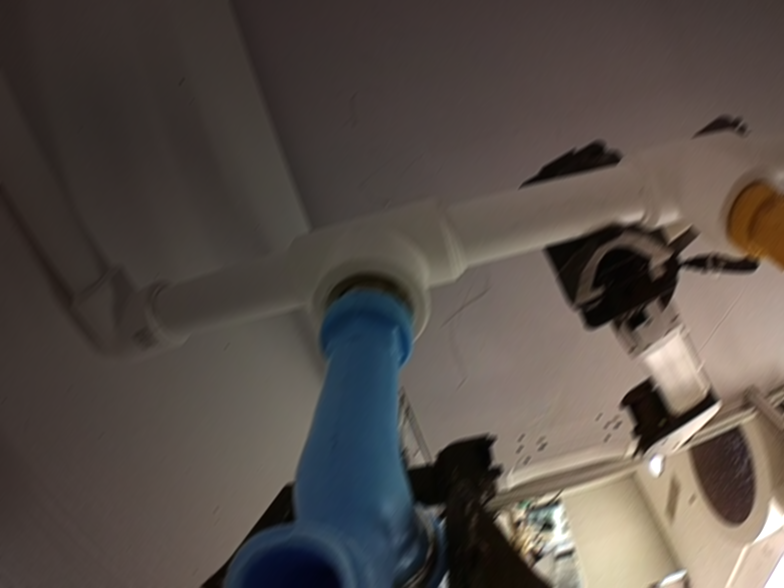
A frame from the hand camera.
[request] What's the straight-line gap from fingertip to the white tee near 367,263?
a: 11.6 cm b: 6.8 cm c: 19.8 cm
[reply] b
